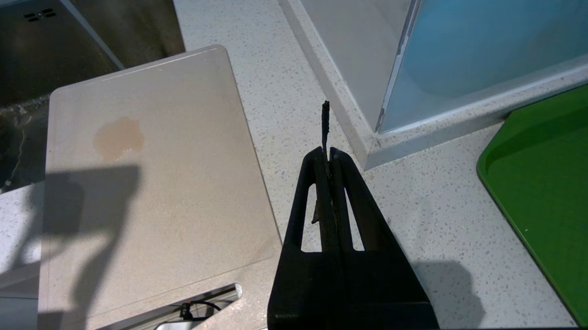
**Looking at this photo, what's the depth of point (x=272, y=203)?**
13.6 inches

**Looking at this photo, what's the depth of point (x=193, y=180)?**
14.2 inches

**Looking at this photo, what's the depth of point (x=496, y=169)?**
13.5 inches

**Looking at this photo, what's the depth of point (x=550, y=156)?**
13.5 inches

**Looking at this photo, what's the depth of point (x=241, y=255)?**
12.4 inches

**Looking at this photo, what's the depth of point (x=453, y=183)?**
13.4 inches

